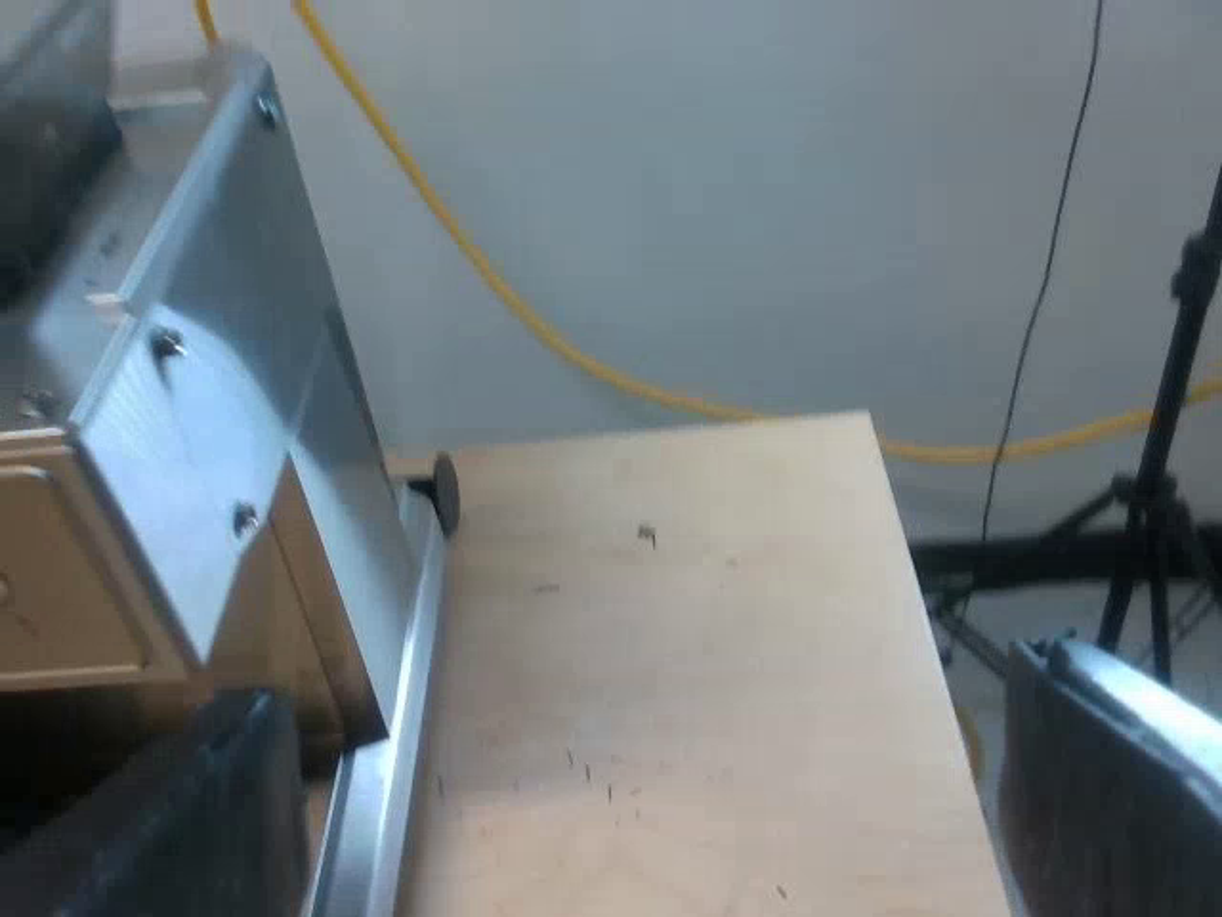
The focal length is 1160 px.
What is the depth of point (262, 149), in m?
0.473
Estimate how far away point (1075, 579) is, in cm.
155.7
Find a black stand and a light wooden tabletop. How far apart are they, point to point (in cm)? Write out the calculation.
Black stand: pixel (1165, 478), depth ≈ 116.5 cm
Light wooden tabletop: pixel (669, 669), depth ≈ 64.8 cm
Difference across the image ≈ 52.1 cm
Depth difference = 116.5 − 64.8 = 51.7 cm
Total distance = √(difference across the image² + depth difference²) = √(52.1² + 51.7²) = 73.4 cm
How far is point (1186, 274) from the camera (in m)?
0.975
